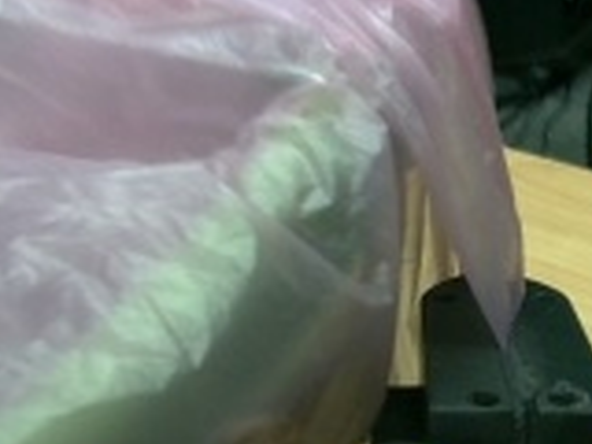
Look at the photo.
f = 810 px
What's the range from the camera to the spot at pixel column 201, row 427? Reply in plain English.

Its depth is about 7.5 cm.

Can you measure the spot at pixel column 482, row 209 to the spot at pixel column 338, row 238? Reply in plain English.

Roughly 2.2 cm in a straight line.

I'd like the distance from the camera to the bag near column 482, row 238. Reply in plain English.

The bag near column 482, row 238 sits about 9.7 cm away.

So how far away from us is the spot at pixel column 482, row 209 in this picture? Reply in plain English.

It's about 9.8 cm away.

Check whether the distance from the camera to the spot at pixel column 257, row 357 is below 5.5 cm. Answer yes or no.

no

What's the camera depth reading for the spot at pixel column 345, row 64? Reply in plain English.

9.3 cm or so.

